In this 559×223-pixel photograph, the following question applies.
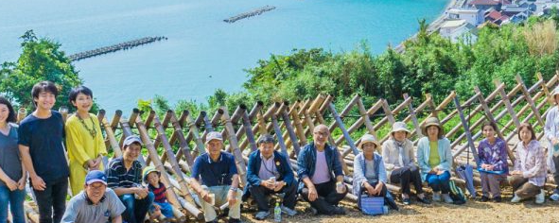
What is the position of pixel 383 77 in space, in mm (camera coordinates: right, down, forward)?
(2742, -881, 16742)

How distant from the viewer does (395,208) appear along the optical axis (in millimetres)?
6350

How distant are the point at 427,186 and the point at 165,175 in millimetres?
2677

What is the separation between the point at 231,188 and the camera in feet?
19.4

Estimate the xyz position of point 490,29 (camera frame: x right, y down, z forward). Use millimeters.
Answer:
(6447, -2493, 19126)

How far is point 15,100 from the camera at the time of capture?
25935 mm

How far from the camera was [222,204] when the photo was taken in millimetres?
6025

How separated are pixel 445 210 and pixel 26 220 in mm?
3738

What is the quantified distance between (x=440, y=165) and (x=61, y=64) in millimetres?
23658

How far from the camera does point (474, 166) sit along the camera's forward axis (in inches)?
293

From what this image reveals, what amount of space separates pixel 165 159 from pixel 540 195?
390 centimetres

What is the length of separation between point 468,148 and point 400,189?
1746 millimetres

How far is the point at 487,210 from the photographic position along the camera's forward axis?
6.25 meters

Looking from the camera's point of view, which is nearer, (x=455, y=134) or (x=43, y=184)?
(x=43, y=184)

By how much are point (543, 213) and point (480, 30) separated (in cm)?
1458

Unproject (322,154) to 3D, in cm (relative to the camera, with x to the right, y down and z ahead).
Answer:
(42, 41, 628)

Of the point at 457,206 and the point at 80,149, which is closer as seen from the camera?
the point at 80,149

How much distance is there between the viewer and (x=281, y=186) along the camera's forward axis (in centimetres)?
608

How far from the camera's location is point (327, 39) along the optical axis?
65918mm

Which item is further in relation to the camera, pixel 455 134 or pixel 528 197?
pixel 455 134

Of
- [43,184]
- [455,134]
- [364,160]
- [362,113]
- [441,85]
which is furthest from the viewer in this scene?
[441,85]

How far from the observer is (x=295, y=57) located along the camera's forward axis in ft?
74.0

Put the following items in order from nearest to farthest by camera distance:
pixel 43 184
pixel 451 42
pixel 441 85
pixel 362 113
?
1. pixel 43 184
2. pixel 362 113
3. pixel 441 85
4. pixel 451 42
